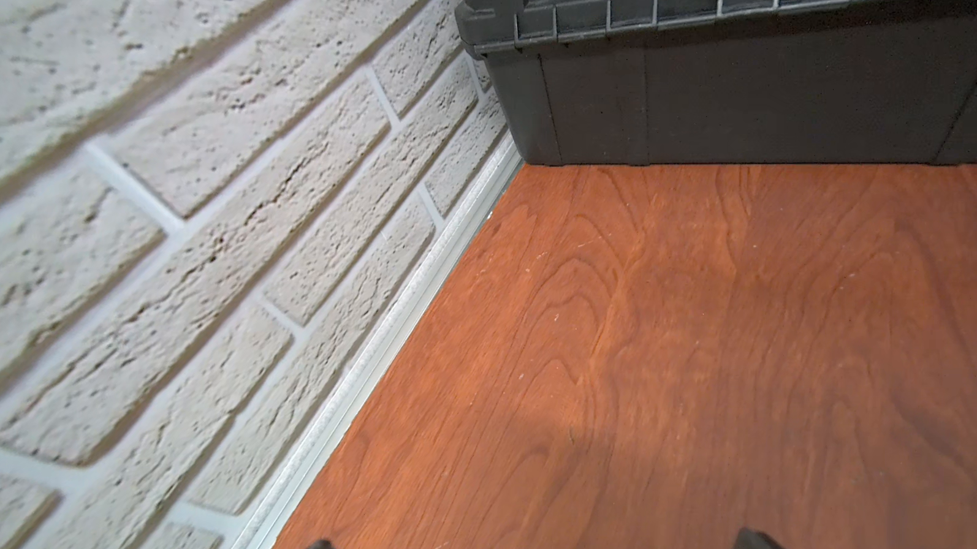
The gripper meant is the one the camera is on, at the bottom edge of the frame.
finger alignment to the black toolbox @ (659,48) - Right 6.9 cm, up 10.9 cm.
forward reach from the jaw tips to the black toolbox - 22.3 cm.
